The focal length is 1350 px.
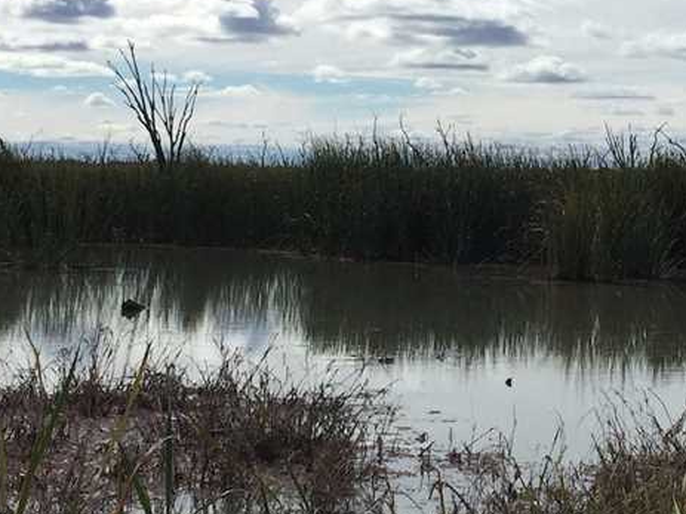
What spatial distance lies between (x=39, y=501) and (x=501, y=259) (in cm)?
1101

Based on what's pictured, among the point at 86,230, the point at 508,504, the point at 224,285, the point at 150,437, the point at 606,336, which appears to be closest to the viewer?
the point at 508,504

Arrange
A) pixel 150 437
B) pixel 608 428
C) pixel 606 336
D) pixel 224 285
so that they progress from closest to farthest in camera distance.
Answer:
pixel 150 437 → pixel 608 428 → pixel 606 336 → pixel 224 285

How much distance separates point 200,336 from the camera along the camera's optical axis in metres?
9.54

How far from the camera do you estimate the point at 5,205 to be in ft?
46.9

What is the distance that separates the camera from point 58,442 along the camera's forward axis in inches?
217

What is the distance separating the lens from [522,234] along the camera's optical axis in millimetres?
14873

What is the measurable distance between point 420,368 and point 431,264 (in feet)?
21.9

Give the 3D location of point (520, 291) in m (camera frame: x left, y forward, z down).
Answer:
(-1.67, 12.61, 0.32)

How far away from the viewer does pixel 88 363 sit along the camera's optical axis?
7646mm

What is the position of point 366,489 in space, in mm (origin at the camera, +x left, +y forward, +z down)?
(-94, 5289, 902)

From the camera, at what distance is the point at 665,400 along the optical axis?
738cm

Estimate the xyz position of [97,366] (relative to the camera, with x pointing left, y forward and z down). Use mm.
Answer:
(1144, 6425, 509)

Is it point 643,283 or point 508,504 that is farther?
point 643,283

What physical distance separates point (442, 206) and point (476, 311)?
399cm

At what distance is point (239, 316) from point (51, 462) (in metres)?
5.65

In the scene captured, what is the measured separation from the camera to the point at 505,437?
638cm

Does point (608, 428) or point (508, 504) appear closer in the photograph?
point (508, 504)

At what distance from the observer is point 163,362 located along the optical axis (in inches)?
301

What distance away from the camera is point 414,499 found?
202 inches

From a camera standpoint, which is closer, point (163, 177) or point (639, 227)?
point (639, 227)

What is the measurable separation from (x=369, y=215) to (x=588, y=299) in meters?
3.81

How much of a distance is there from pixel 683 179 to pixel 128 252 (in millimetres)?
6624
